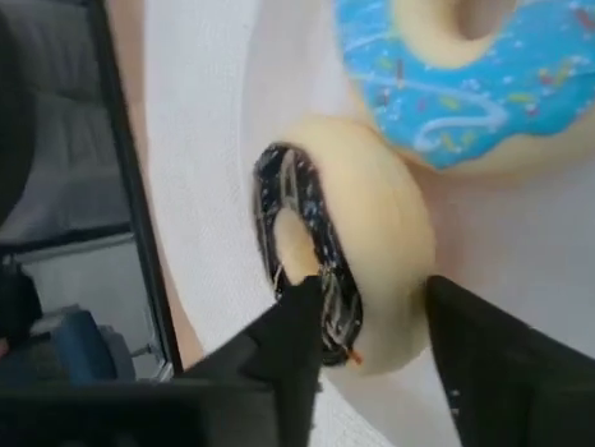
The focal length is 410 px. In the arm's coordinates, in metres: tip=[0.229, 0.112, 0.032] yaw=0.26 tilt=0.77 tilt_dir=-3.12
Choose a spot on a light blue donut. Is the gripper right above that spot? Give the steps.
Light blue donut: pixel (447, 110)
Going straight down, the gripper lands at: (381, 299)
Error right in the image ≈ 0.017 m
Error up in the image ≈ 0.047 m
Image right, in the arm's axes = (cos(yaw), sin(yaw)) = (cos(0.26), sin(0.26)) = (0.966, 0.257)
Image up, in the arm's axes = (-sin(yaw), cos(yaw)) = (-0.257, 0.966)
Move = error right · image right + error up · image up = 0.017 · (0.966, 0.257) + 0.047 · (-0.257, 0.966) = (0.004, 0.050) m
New position = tip + move = (0.229, 0.112) + (0.004, 0.050) = (0.233, 0.162) m
Length of the move = √(0.004² + 0.050²) = 0.050 m
Lined up (within 0.02 m)? 0.050 ≥ 0.02, so no
